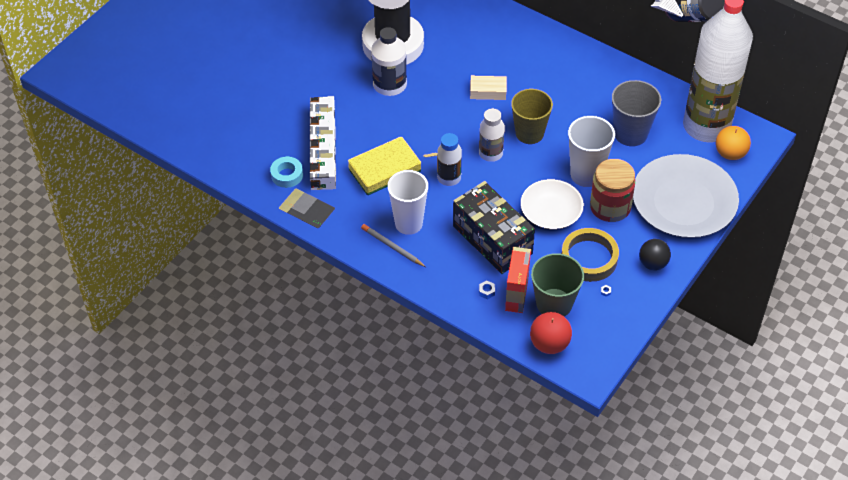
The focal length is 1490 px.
(1) Can I get the width of the plate located at (685, 195), in meters?
Solution: 0.18
(2) Exceeds 0.2 m in width: the cup located at (556, 283)?
Solution: Nope
